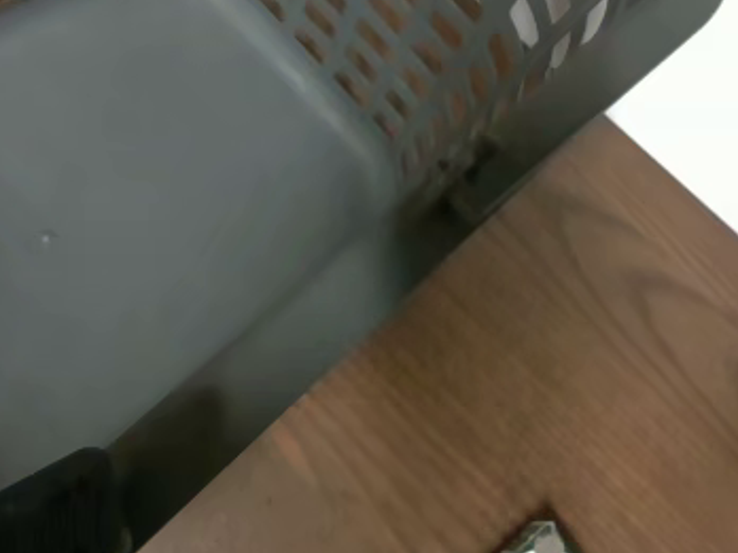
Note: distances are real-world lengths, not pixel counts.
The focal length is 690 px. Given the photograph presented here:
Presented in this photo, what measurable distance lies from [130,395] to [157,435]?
0.248 meters

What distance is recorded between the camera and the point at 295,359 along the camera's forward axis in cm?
13.4

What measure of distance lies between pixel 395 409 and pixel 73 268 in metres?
0.194

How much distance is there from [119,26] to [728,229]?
1.507 ft

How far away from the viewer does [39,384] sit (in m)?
0.351

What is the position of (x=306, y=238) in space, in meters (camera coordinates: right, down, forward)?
(-0.035, -0.022, 0.405)

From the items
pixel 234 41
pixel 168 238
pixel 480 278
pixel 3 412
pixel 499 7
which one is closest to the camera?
pixel 499 7

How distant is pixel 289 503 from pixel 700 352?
0.307 m

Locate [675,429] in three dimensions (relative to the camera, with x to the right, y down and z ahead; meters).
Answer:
(0.212, 0.106, 0.460)

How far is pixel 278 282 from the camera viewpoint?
0.395 metres

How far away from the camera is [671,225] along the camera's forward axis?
511 mm

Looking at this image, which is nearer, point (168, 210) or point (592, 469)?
point (168, 210)

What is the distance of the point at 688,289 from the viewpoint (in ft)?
1.631

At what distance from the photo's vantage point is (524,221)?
0.481 metres

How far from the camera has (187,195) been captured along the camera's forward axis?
0.391m

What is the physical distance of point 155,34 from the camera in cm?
40.9

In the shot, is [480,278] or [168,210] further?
[480,278]

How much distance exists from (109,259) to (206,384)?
0.262 meters

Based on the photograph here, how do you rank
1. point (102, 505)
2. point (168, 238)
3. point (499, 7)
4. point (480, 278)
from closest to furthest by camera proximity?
point (102, 505)
point (499, 7)
point (168, 238)
point (480, 278)

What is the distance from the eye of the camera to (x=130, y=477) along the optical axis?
0.123m

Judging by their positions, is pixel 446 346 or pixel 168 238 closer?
pixel 168 238

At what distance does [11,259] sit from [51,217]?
28 mm

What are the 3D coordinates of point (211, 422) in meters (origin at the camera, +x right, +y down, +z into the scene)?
(-0.028, 0.027, 0.131)
